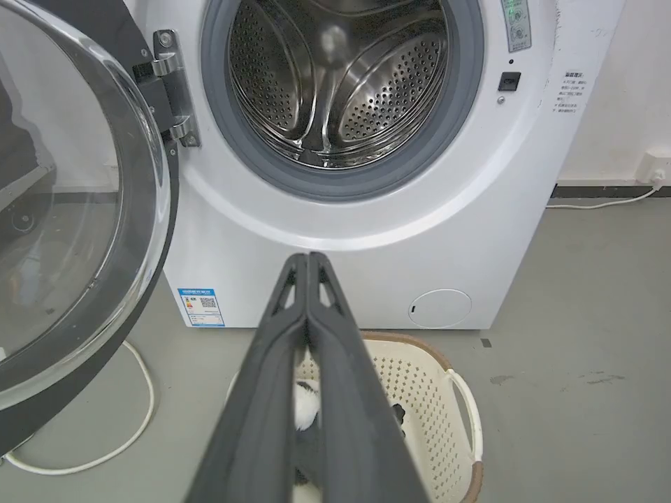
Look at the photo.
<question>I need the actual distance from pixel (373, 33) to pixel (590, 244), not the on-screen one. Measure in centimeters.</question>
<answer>77.1 centimeters</answer>
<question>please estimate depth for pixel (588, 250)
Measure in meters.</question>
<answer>0.900 meters</answer>
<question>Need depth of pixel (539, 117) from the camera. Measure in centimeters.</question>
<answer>41.4 centimeters</answer>
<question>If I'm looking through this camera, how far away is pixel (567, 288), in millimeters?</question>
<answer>798 millimeters</answer>
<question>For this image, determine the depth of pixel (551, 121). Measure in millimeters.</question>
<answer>416 millimeters</answer>
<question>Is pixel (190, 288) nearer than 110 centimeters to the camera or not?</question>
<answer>Yes</answer>
